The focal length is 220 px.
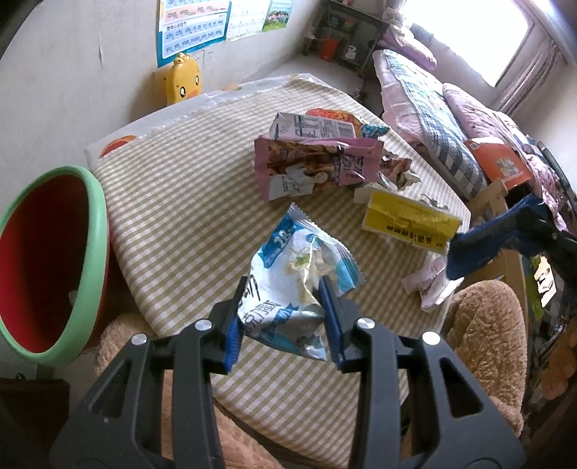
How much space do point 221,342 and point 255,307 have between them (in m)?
0.03

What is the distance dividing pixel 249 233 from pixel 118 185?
17.3 cm

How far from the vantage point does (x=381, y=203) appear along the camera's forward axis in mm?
238

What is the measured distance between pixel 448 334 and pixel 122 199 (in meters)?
0.44

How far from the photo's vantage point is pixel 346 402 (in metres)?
0.17

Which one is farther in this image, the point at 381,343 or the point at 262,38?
the point at 262,38

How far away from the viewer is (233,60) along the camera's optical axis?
828mm

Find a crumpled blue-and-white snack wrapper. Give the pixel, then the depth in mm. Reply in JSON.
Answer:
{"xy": [307, 260], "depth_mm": 122}

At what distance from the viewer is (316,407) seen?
6.17 inches

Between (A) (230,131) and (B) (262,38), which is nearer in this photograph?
(A) (230,131)

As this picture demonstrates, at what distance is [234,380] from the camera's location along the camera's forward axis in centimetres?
15.5

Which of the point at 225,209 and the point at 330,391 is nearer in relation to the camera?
the point at 330,391

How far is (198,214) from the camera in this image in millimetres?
222

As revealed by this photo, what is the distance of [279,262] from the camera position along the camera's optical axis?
12.2cm

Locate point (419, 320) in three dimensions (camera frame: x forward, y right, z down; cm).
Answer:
(22.6, 16.7, 11.7)

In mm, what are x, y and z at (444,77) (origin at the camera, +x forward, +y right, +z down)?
(1647, 1842, -1752)

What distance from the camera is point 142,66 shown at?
15.45 inches

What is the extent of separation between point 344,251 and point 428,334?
0.269ft
